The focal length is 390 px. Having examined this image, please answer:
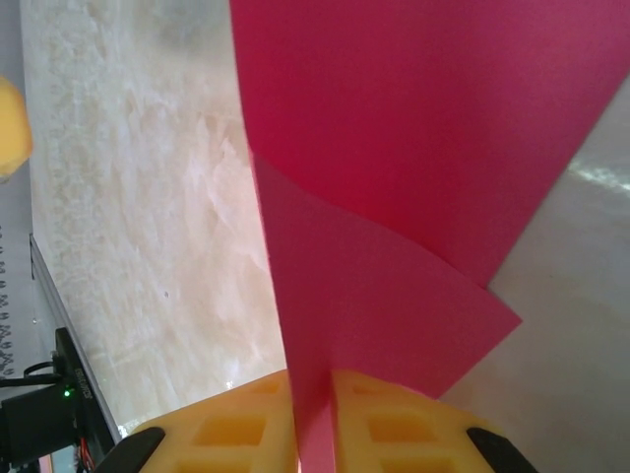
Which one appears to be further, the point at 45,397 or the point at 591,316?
the point at 45,397

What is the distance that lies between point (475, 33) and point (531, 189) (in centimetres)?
3.3

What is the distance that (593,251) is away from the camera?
0.067m

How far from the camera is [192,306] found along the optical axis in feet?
0.611

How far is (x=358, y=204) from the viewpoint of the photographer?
0.102 metres

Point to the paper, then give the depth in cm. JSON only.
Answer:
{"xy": [394, 148], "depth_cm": 9.3}

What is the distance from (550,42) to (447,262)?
45 millimetres

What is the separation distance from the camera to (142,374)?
0.255m

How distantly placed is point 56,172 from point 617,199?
44.3 cm

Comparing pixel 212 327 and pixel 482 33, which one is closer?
pixel 482 33

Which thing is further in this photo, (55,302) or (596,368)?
(55,302)

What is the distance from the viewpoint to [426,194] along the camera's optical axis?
8.8 centimetres

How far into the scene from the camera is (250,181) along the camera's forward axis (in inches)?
5.44

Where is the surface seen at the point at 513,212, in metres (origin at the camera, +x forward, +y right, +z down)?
(0.075, 0.039, -0.006)

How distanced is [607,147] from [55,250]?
0.491 meters

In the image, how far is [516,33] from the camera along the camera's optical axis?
0.231 feet

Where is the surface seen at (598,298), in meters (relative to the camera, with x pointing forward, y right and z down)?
(0.067, 0.049, 0.010)

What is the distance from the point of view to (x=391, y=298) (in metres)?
0.093
